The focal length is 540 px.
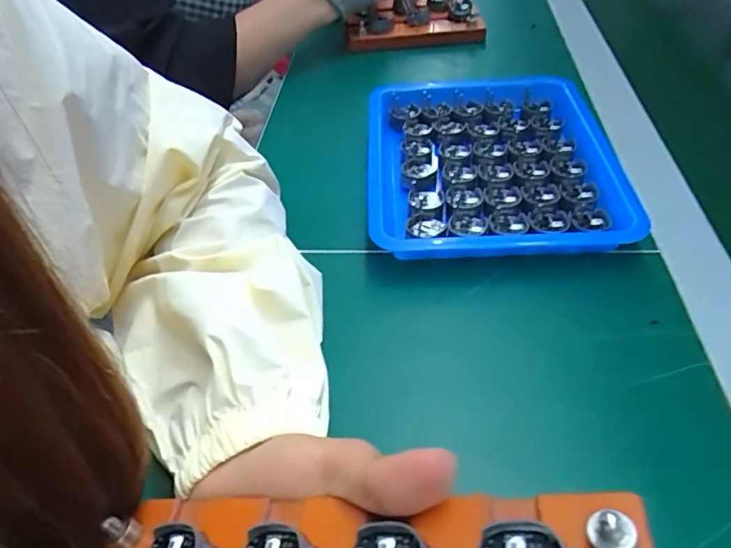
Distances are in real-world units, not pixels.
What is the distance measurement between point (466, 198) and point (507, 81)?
0.504ft

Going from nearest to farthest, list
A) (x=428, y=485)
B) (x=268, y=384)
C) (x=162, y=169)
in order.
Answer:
1. (x=428, y=485)
2. (x=268, y=384)
3. (x=162, y=169)

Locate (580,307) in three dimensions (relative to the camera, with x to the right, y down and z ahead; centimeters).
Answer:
(13.0, 2.0, 32.5)

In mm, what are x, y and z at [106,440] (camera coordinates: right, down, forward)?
(-81, 52, 169)

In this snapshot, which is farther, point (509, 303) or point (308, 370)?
point (509, 303)

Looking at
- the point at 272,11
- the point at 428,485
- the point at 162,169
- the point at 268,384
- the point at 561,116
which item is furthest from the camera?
the point at 272,11

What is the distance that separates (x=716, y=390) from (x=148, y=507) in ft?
0.894

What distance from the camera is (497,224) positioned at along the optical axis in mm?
364

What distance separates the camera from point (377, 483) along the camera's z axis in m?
0.172

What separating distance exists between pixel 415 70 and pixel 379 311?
32.5 cm

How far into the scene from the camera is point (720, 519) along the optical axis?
0.235 metres

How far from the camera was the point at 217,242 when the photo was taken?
0.290 meters

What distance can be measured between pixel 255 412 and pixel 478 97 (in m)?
0.354

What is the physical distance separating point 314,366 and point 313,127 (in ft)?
1.397

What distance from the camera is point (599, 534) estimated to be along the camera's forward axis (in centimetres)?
14.6

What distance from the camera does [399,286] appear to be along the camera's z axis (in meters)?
0.350

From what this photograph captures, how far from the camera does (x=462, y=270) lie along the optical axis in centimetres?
35.2

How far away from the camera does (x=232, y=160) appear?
0.329 metres

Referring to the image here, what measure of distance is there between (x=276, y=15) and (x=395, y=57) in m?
0.131

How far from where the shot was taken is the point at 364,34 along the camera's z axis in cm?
58.0

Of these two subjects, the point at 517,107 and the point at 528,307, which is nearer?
the point at 528,307

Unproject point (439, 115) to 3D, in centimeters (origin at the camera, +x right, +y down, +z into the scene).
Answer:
(6.3, -13.6, 46.2)

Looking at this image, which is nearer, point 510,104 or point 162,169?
point 162,169
